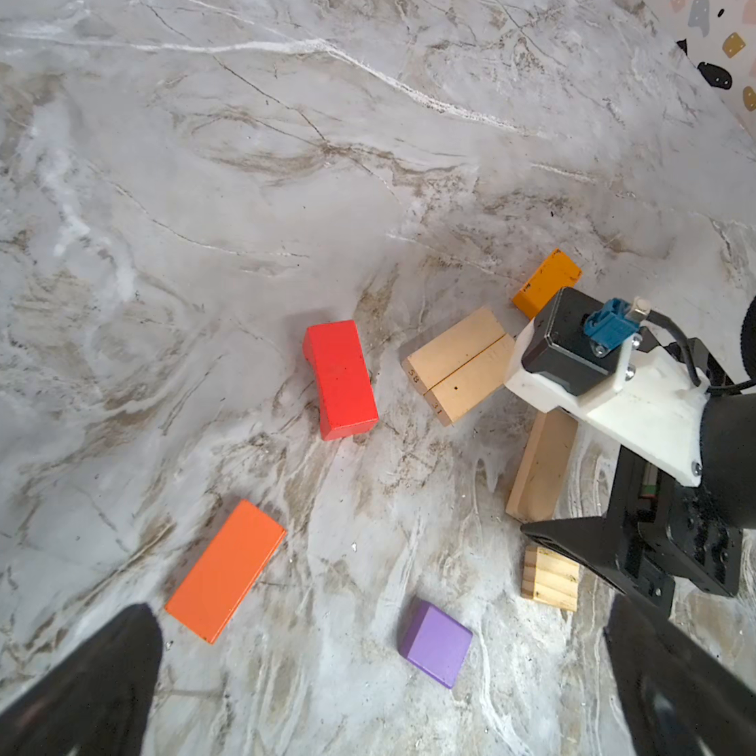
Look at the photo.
Q: Tell me the sideways distance I'd have to cover to line up with the red block near (333, 350).
A: 2.9cm to the left
Q: am i left of the purple cube near (437, 638)
Return a boolean.
A: true
Q: fingers to the orange block near (211, 593) how far
A: 17.2cm
